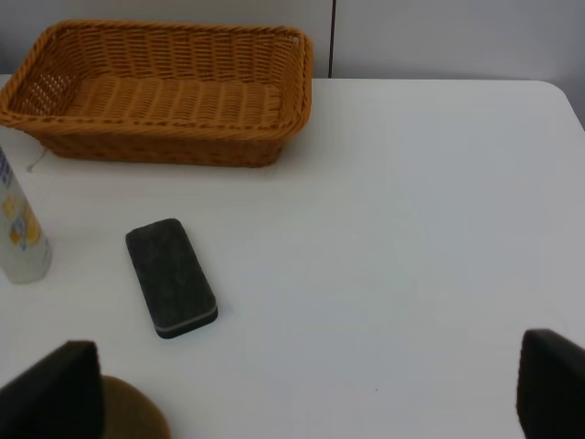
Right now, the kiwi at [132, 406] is 281 mm from the gripper tips.
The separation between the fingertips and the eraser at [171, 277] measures 342 mm.
